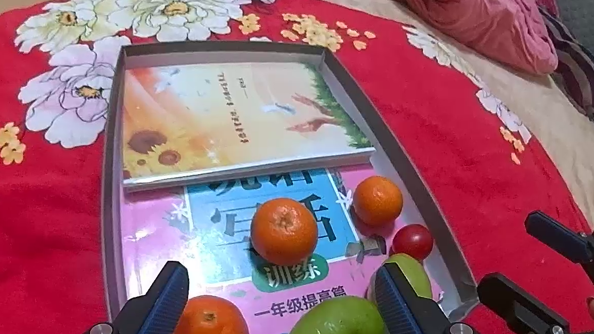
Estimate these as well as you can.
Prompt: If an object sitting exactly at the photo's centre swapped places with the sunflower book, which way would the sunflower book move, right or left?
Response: right

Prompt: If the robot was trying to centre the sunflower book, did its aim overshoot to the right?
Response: yes

